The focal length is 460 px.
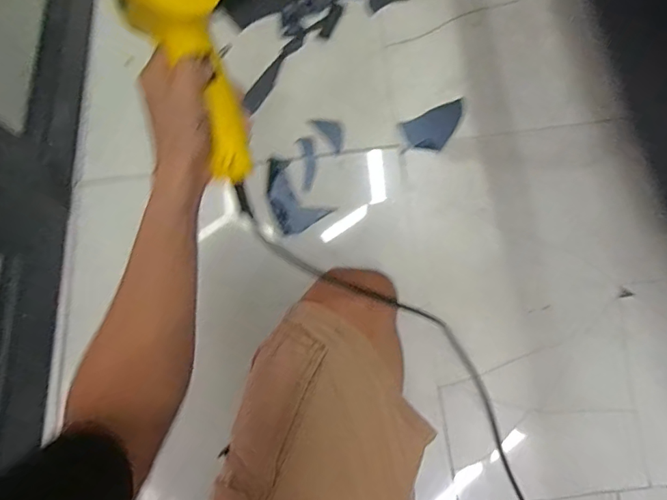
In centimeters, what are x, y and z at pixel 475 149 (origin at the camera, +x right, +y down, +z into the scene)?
(26.0, -18.4, 81.9)

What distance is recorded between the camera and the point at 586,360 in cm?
72.2

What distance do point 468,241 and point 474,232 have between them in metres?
0.018

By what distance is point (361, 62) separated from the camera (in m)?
0.909

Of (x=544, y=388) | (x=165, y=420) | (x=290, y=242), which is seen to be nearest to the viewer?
(x=165, y=420)

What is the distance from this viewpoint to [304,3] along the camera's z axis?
94.7 centimetres

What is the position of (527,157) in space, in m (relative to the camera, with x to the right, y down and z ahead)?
(0.341, -0.163, 0.784)

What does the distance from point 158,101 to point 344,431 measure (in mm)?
332

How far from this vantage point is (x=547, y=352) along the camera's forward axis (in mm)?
716

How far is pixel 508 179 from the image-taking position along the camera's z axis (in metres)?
0.781

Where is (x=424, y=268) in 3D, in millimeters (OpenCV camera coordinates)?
(155, 31, 773)

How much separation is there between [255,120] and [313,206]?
0.215 m

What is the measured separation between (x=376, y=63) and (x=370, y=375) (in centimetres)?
66.7

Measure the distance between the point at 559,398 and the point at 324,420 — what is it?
0.463 m

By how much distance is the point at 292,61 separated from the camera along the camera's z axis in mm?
921

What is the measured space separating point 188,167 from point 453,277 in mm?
523

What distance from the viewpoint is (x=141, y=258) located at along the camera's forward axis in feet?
1.236

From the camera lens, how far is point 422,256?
77.7 cm

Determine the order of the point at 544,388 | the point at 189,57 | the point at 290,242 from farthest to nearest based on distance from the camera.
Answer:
the point at 290,242, the point at 544,388, the point at 189,57

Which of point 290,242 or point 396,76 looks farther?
point 396,76

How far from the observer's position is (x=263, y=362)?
1.594 feet

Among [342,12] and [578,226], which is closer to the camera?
[578,226]

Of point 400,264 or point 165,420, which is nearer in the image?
point 165,420
